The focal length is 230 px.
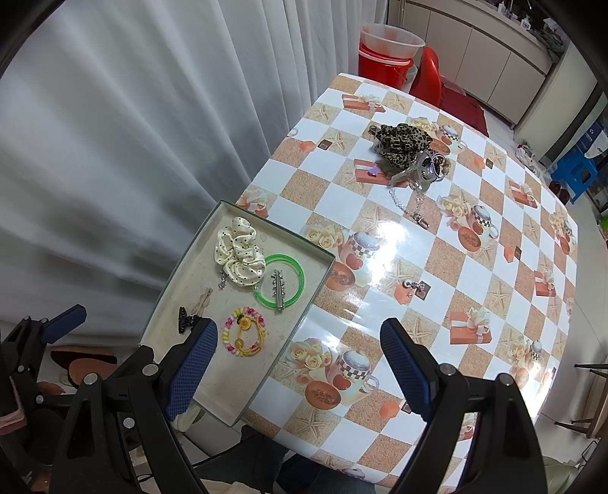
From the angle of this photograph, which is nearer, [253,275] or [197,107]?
[253,275]

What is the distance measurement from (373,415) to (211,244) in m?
0.377

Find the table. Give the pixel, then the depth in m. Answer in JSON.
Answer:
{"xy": [494, 236], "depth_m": 0.319}

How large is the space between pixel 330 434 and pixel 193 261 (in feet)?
1.166

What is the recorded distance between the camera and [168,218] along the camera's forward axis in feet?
2.025

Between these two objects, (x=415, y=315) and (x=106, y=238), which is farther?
(x=106, y=238)

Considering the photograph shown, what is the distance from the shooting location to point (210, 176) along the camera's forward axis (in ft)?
2.063

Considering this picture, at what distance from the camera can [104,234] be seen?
15.02 inches

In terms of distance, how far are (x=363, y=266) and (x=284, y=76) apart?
0.671 metres

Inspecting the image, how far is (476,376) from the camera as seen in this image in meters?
0.264

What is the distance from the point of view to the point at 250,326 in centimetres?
32.9

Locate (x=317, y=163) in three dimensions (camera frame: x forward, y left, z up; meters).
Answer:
(0.398, -0.035, 0.174)

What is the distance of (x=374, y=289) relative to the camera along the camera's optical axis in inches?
12.92

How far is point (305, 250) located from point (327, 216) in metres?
0.069

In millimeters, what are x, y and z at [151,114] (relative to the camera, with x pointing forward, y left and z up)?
(350, 309, 304)

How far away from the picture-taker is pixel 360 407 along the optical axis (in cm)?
28.1

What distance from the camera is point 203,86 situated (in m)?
0.391

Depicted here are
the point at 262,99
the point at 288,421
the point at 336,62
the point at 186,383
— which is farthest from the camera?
the point at 336,62
